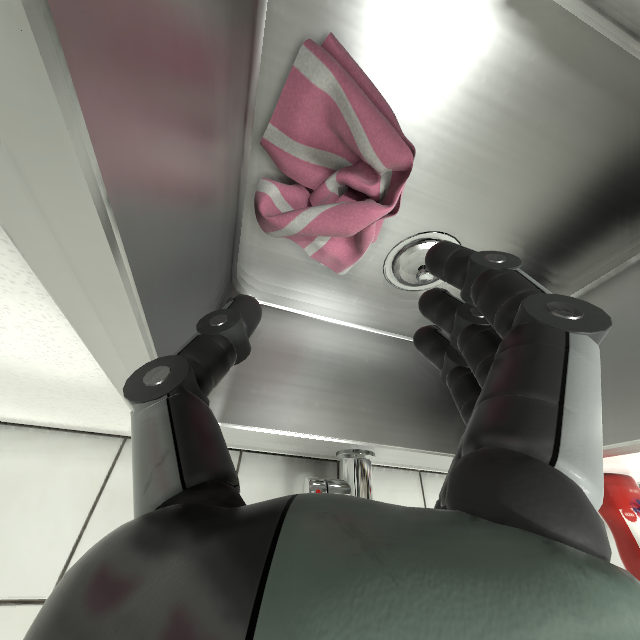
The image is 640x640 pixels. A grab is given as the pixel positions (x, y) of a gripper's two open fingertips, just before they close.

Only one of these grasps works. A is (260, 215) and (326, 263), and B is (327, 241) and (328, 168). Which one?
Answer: B

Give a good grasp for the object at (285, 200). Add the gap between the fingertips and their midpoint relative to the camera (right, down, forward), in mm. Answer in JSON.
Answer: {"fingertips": [[309, 244], [342, 166]], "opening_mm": 79, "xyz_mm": [3, -98, 234]}

